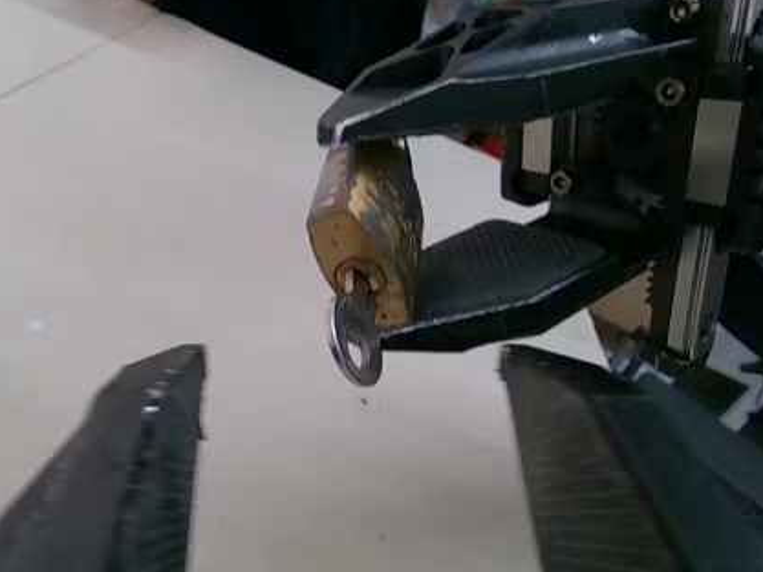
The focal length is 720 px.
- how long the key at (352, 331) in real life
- 0.016 m.
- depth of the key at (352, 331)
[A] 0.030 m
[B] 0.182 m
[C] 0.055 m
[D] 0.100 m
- [D] 0.100 m
